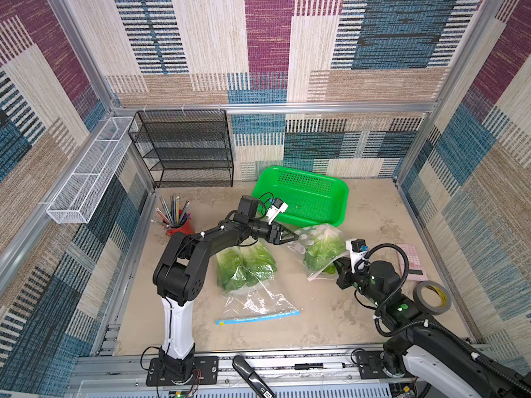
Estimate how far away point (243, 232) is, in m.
0.752
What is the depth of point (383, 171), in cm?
124.1
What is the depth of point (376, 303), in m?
0.661
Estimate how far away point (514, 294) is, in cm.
69.8
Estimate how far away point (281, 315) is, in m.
0.807
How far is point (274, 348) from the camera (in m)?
0.803
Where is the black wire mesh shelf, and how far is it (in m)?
(179, 148), 1.114 m
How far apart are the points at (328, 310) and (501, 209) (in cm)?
57.9
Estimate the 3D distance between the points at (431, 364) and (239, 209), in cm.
61.8
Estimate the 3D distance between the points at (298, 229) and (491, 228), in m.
0.566
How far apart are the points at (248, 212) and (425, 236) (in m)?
0.778
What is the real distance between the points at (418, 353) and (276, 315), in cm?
38.3
